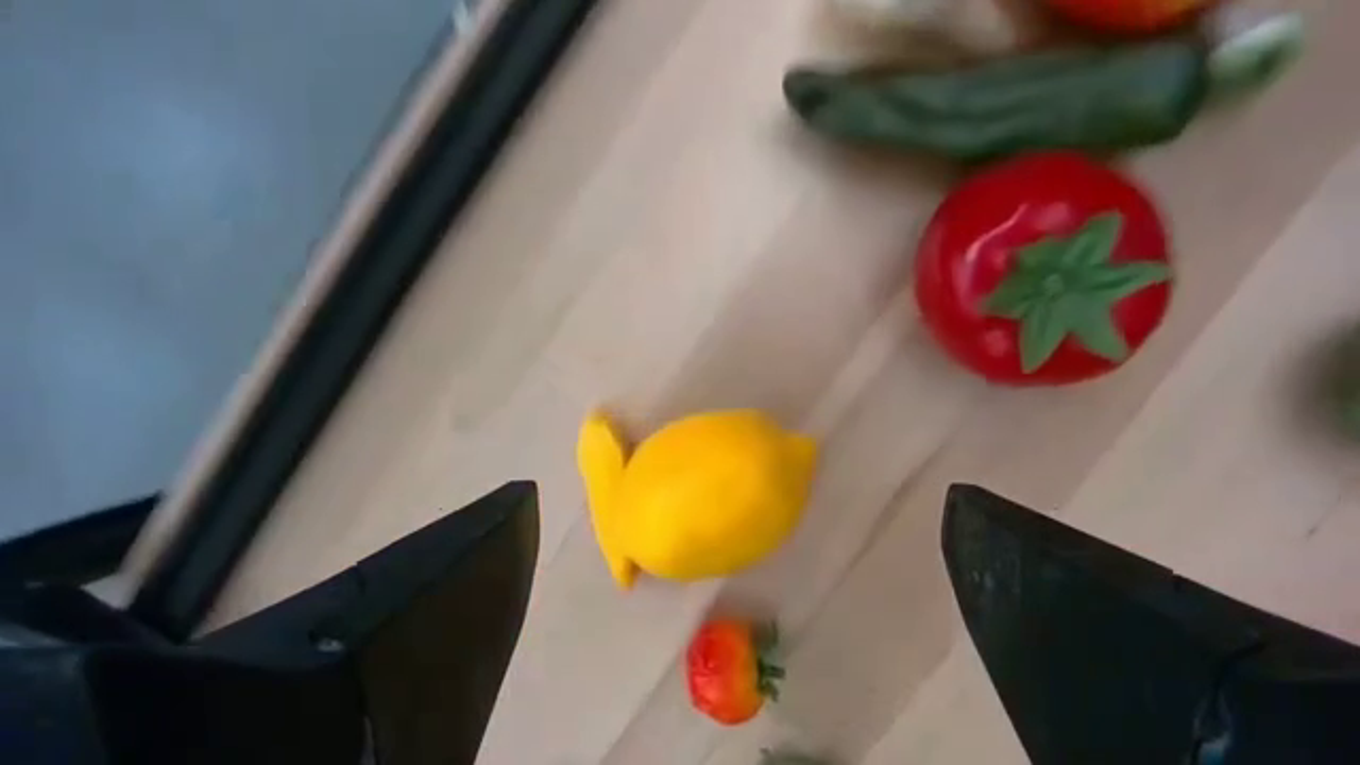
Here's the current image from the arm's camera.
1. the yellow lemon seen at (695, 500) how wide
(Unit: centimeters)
5 cm.
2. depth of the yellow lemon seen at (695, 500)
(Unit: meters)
0.21 m.
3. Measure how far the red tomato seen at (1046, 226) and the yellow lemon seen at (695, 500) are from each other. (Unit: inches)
5 in.
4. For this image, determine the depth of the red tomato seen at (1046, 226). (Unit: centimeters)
18 cm.
